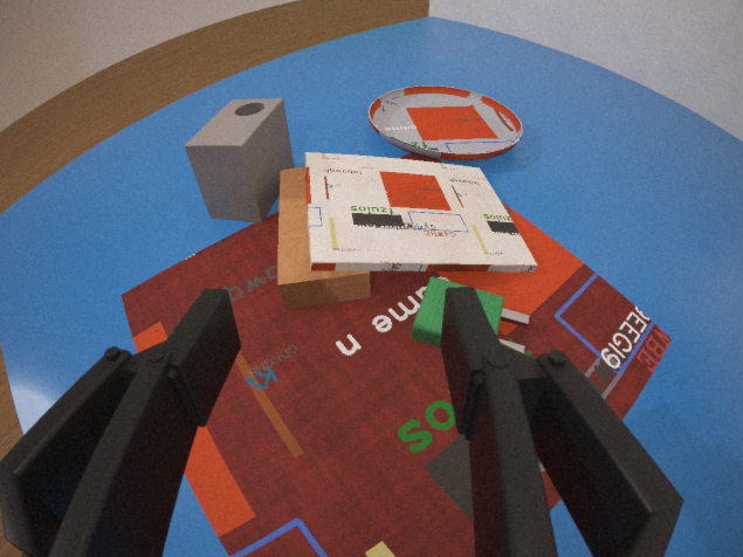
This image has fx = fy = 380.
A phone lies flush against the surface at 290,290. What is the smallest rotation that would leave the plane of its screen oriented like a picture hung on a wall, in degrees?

Around 0 degrees.

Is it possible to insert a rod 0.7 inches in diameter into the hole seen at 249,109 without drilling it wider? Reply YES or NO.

YES.

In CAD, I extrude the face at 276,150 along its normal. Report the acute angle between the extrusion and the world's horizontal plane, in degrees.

Around 0 degrees.

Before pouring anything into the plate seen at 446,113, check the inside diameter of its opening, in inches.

Around 6.2 inches.

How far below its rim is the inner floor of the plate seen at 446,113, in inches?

Around 0.6 inches.

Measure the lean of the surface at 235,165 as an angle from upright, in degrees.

Around 0 degrees.

